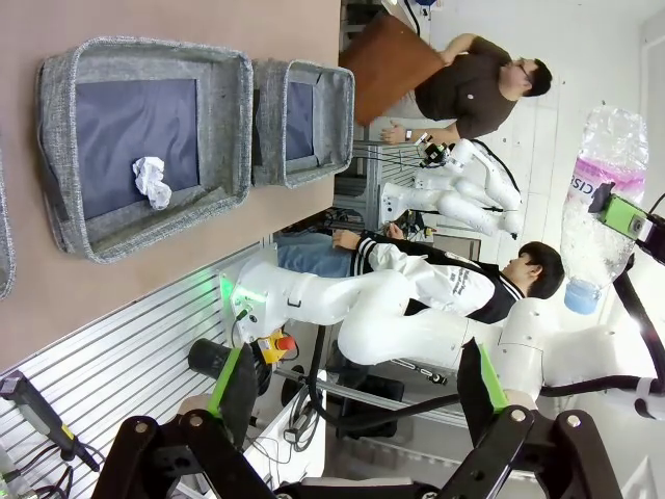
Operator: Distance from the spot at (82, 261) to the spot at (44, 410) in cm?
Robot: Approx. 27.7cm.
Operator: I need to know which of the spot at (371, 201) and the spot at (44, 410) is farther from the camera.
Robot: The spot at (371, 201).
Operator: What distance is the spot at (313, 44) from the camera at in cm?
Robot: Approx. 75.1cm.
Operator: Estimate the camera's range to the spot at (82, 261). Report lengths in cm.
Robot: Approx. 37.3cm.
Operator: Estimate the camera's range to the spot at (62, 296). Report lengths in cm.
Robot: Approx. 35.1cm.
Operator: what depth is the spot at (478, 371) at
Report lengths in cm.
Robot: Approx. 11.6cm.
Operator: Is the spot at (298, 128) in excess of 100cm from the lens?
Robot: No.
